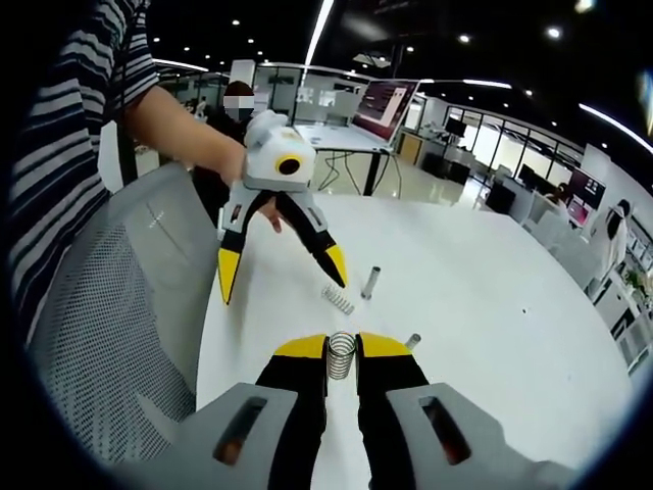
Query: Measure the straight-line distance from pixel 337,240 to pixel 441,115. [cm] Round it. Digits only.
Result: 639
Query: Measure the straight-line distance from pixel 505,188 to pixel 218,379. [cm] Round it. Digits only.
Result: 521
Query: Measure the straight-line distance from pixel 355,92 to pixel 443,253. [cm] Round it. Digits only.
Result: 561
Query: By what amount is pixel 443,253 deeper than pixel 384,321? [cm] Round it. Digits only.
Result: 17
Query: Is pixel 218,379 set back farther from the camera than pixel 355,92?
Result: no
